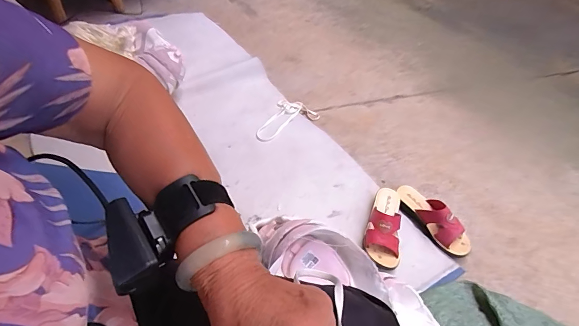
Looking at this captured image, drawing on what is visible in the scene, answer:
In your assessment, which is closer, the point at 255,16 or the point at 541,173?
the point at 541,173

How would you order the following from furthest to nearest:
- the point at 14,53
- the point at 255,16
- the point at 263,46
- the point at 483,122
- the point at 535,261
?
the point at 255,16 > the point at 263,46 > the point at 483,122 > the point at 535,261 > the point at 14,53

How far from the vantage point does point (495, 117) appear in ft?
4.595

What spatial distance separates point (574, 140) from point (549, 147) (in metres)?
0.112

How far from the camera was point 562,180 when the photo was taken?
1.139 metres

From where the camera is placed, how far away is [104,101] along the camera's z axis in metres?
0.275

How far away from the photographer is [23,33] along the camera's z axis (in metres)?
0.216

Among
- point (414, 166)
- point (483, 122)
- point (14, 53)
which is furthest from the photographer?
point (483, 122)

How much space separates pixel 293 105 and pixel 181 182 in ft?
3.299

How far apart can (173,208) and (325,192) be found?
761 millimetres

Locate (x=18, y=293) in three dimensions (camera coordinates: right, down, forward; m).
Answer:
(-0.143, 0.069, 0.185)

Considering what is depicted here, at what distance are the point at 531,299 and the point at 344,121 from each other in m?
0.705

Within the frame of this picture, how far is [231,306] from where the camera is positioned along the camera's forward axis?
22.3 cm

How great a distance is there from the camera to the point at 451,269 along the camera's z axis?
86.4 centimetres

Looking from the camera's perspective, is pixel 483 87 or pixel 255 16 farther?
pixel 255 16

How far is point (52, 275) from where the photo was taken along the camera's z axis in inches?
8.18

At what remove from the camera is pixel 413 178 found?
3.530 ft

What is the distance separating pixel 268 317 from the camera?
0.213m

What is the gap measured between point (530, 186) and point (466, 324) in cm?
55.3

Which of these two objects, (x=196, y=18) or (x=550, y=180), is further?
(x=196, y=18)

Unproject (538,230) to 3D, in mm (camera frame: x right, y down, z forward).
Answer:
(677, 184, 976)

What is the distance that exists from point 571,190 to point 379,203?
643 mm

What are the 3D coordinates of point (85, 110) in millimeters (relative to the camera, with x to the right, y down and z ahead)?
(-155, -40, 267)
